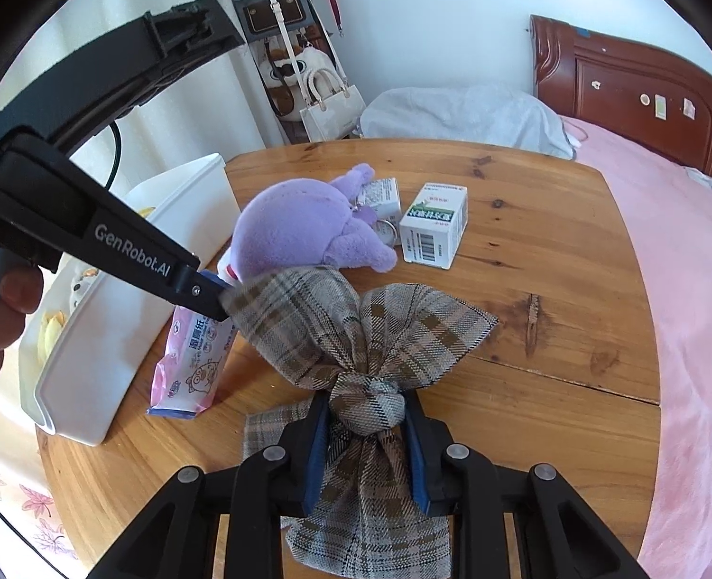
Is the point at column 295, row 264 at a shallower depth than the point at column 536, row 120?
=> Yes.
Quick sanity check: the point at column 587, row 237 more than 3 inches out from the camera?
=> Yes.
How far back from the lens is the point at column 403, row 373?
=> Maybe 4 inches.
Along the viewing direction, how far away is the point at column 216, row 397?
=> Its depth is about 6 inches.
